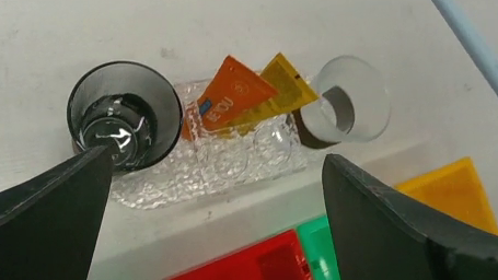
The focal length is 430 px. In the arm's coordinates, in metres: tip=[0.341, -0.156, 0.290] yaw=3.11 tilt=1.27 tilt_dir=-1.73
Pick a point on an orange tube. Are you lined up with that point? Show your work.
Orange tube: at (235, 90)
Where the gripper would land if it went straight down: (109, 226)
Error right in the image ~ 0.067 m
Error up in the image ~ 0.093 m
Image right, in the arm's axes = (cos(yaw), sin(yaw)) = (cos(3.11), sin(3.11)) = (-1.000, 0.032)
Image up, in the arm's axes = (-sin(yaw), cos(yaw)) = (-0.032, -1.000)
Move = error right * image right + error up * image up = 0.067 * (-1.000, 0.032) + 0.093 * (-0.032, -1.000) = (-0.070, -0.091) m
Target = tip + move = (0.341, -0.156) + (-0.070, -0.091) = (0.271, -0.247) m
Distance to move = sqrt((-0.070)**2 + (-0.091)**2) = 0.115 m
Lined up (within 0.02 m)? 0.115 >= 0.02, so no
